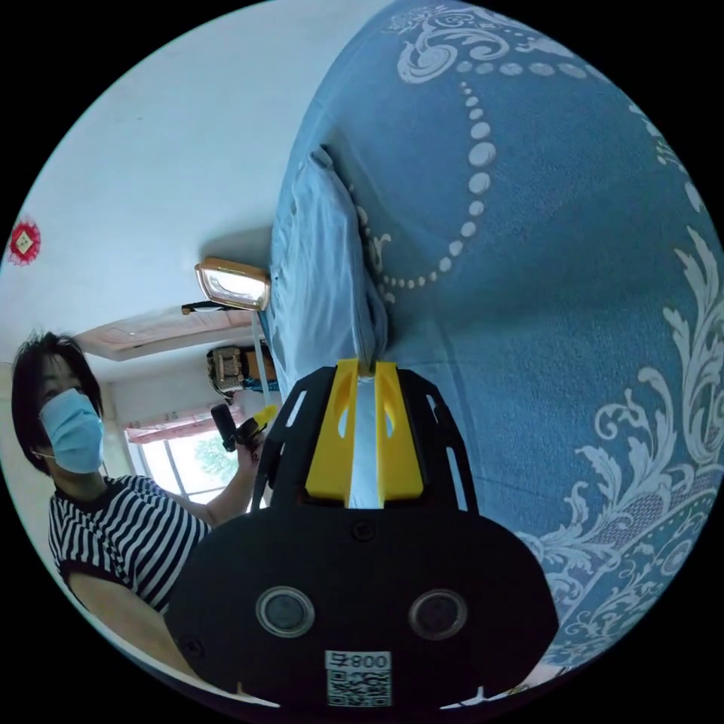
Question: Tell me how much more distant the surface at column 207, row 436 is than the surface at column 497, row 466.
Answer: 114.3 inches

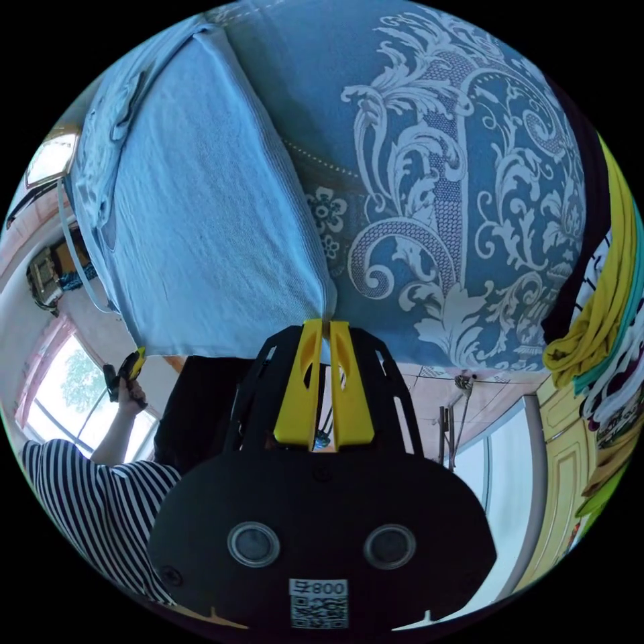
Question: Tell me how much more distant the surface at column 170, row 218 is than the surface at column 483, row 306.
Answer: 1.8 inches

